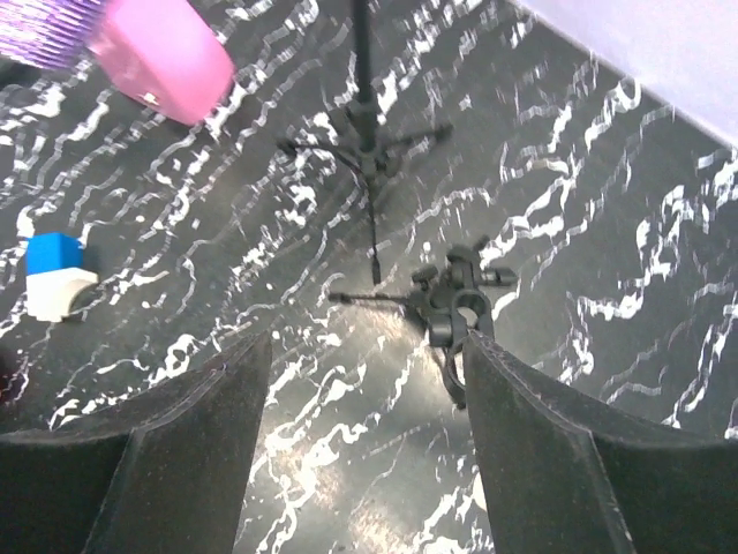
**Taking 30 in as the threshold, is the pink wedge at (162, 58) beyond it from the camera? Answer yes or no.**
No.

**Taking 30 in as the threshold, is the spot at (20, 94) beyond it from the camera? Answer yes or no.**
No.

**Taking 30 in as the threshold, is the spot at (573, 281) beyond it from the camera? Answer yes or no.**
No.

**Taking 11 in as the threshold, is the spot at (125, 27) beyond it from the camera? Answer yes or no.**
Yes.

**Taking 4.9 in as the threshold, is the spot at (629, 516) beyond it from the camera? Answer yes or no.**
No.

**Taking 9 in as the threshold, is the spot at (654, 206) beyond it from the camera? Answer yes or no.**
Yes.

